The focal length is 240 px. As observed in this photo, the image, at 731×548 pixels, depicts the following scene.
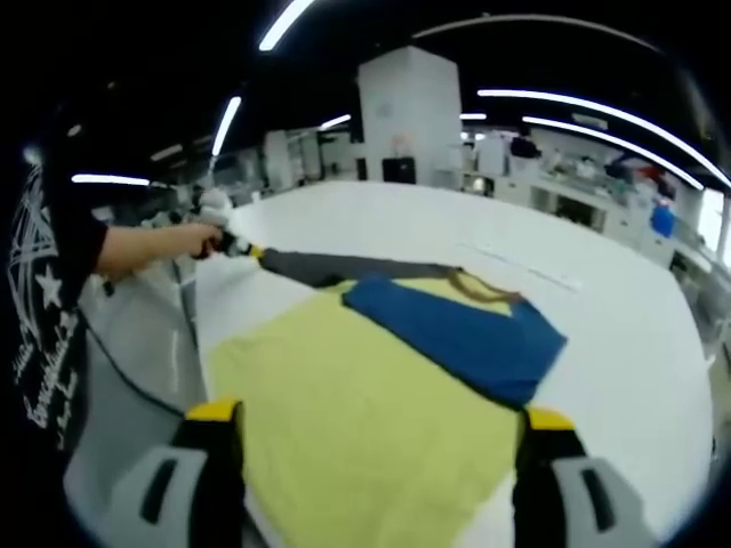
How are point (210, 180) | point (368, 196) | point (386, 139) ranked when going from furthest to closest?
point (210, 180), point (386, 139), point (368, 196)

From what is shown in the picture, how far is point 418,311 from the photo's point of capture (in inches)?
13.36

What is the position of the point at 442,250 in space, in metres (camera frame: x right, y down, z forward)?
(0.150, -0.098, 0.515)

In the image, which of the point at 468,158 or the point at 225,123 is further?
the point at 225,123

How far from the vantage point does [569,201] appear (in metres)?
2.127

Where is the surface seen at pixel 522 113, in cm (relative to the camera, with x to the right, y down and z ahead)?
(335.2, -412.8, 349.5)

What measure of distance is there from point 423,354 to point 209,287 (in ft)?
1.640

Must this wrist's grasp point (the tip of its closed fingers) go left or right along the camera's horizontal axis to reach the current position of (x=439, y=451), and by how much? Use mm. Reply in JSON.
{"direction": "right", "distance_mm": 46}

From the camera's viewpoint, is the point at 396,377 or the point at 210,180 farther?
the point at 210,180

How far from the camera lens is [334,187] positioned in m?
1.471

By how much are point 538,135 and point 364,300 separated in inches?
244.09

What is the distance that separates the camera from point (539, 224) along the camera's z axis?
67.8cm

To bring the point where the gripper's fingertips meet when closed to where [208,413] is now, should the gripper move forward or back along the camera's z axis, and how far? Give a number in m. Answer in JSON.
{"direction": "back", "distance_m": 0.052}

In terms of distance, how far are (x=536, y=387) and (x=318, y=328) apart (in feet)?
0.951

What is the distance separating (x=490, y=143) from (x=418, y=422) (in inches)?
99.53

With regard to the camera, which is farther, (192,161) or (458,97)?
(192,161)

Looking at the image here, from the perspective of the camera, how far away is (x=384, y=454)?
179mm

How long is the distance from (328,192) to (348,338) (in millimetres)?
1246

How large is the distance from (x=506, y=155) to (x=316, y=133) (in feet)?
14.052

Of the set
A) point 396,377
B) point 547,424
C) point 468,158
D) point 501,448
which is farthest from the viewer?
point 468,158

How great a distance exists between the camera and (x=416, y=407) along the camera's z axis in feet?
0.719

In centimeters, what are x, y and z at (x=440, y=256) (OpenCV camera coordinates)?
(13.8, -8.1, 49.2)

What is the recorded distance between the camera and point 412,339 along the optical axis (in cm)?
29.5

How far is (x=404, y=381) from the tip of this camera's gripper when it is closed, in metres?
0.127

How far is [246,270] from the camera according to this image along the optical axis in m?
0.522

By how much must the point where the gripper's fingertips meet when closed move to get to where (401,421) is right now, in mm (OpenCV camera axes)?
(14, 67, 79)

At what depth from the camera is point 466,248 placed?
522 millimetres
